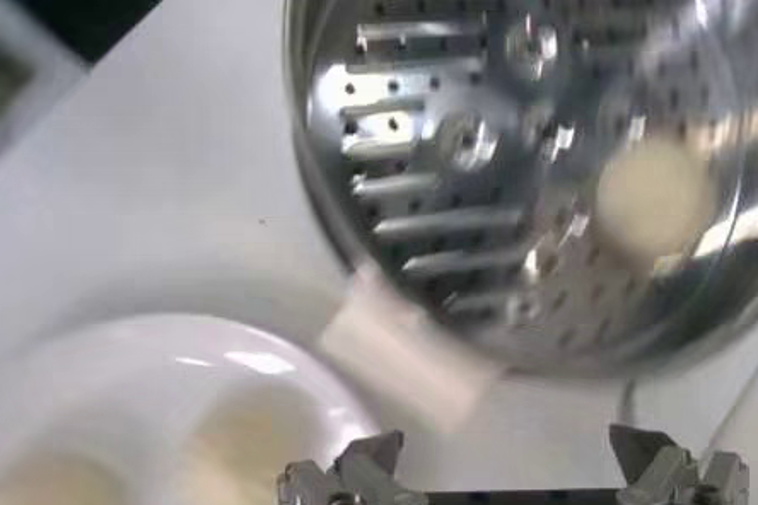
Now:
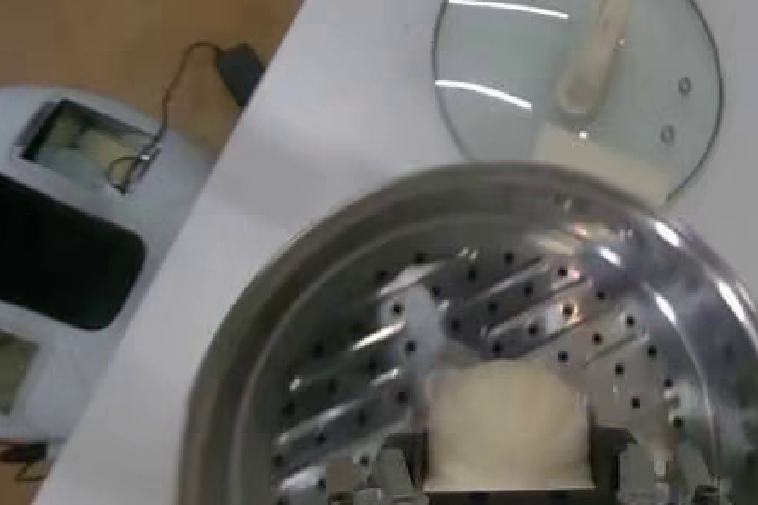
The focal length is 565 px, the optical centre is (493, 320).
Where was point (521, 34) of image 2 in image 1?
out of view
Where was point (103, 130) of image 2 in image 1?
out of view
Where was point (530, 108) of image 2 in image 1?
out of view
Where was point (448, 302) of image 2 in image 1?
out of view
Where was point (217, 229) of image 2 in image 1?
out of view
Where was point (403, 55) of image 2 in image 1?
out of view
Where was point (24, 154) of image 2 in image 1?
out of view
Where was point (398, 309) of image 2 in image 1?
out of view
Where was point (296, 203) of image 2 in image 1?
out of view
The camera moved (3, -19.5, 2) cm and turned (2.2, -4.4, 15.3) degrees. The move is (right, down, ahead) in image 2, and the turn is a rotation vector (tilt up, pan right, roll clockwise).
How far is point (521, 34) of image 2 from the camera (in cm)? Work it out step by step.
Same point in image 1: out of view, so can't triangulate
Estimated depth ≈ 52.1 cm
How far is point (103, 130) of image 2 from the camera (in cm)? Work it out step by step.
Same point in image 1: out of view, so can't triangulate
Estimated depth ≈ 102.6 cm
